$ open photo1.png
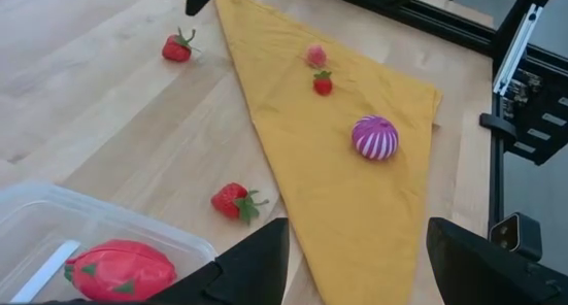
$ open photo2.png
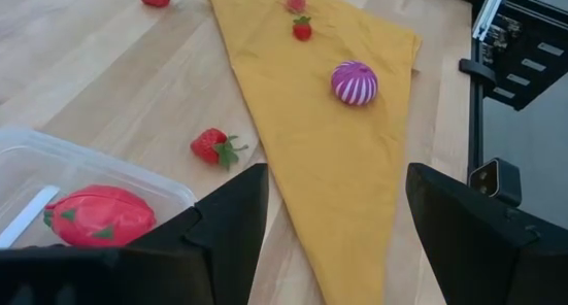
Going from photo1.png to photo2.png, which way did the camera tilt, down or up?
down
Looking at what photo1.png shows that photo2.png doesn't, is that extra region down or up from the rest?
up
